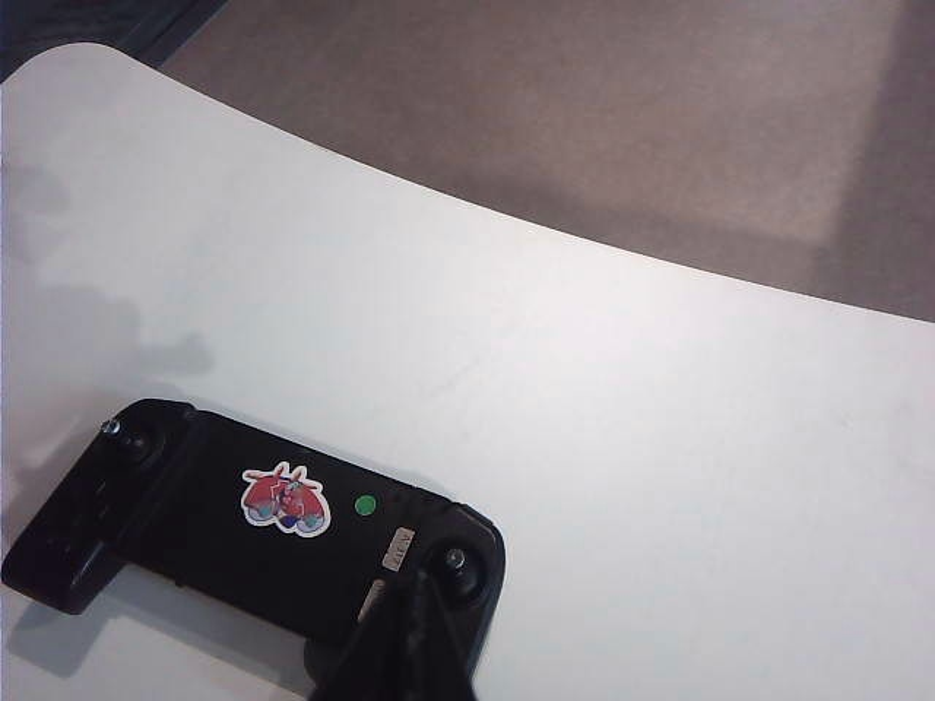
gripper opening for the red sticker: 0.030 m
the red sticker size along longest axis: 0.043 m
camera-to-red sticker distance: 0.326 m
